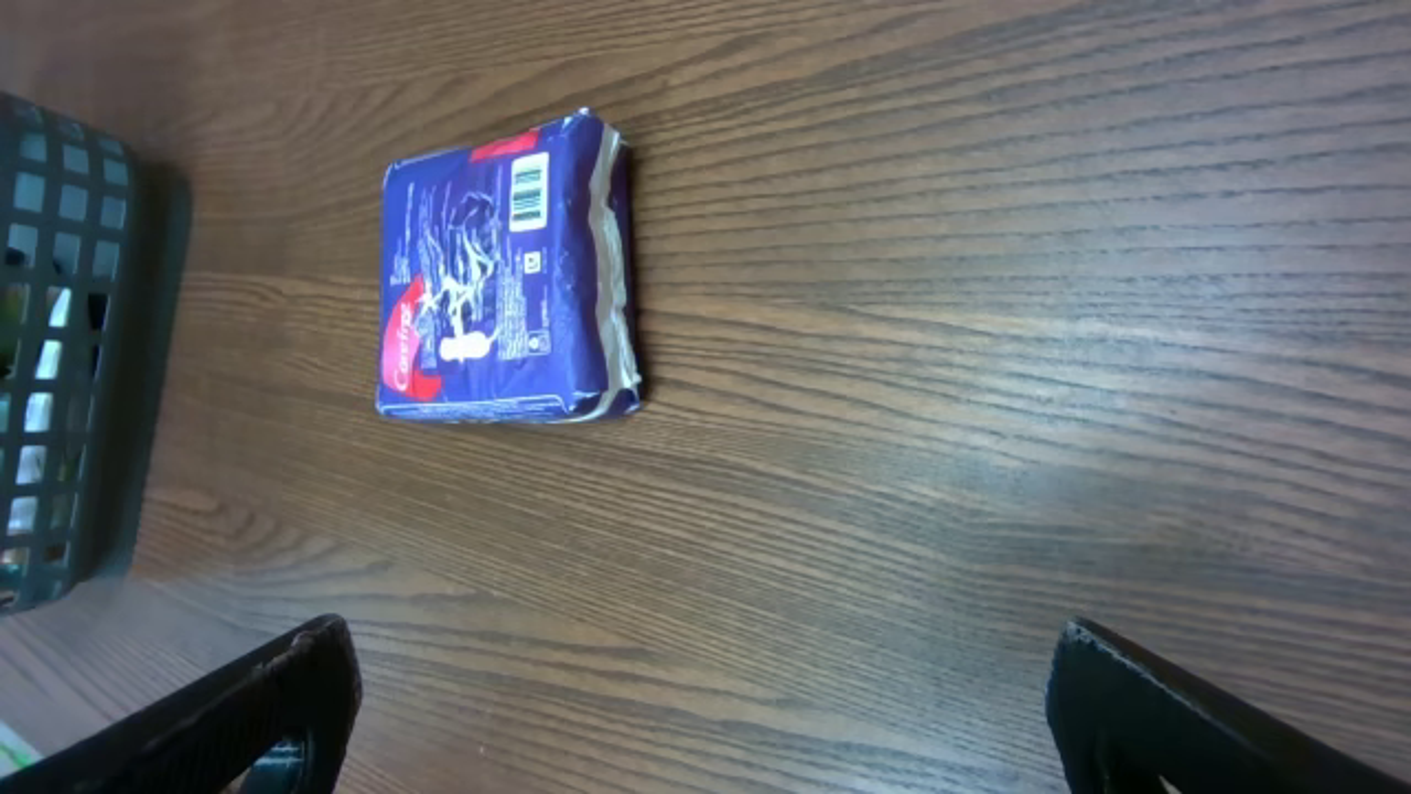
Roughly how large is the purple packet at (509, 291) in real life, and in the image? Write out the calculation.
Real span ≈ 12.2 cm
Opposite edges: (509, 140), (509, 420)
Span in the image = 420 − 140 = 280 px
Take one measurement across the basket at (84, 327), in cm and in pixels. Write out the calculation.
Real span ≈ 32.9 cm
Opposite edges: (87, 126), (87, 576)
Span in the image = 576 − 126 = 450 px
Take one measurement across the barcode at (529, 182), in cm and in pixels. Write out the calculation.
Real span ≈ 3.3 cm
Opposite edges: (529, 155), (529, 230)
Span in the image = 230 − 155 = 75 px
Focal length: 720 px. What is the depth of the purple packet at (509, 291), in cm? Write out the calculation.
Depth = focal length × real span / span in the image = 720 × 12.2 / 280 = 31.4 cm
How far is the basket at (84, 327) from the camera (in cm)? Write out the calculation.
Depth = focal length × real span / span in the image = 720 × 32.9 / 450 = 52.6 cm
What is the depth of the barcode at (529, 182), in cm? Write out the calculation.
Depth = focal length × real span / span in the image = 720 × 3.3 / 75 = 31.7 cm
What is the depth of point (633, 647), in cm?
33.4
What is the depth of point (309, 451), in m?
0.46
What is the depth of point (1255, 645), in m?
0.22
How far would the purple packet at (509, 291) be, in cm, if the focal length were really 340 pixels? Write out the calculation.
Depth = focal length × real span / span in the image = 340 × 12.2 / 280 = 14.8 cm
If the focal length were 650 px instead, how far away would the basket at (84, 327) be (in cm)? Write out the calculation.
Depth = focal length × real span / span in the image = 650 × 32.9 / 450 = 47.5 cm
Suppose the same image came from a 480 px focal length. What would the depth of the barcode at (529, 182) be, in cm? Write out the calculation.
Depth = focal length × real span / span in the image = 480 × 3.3 / 75 = 21.1 cm
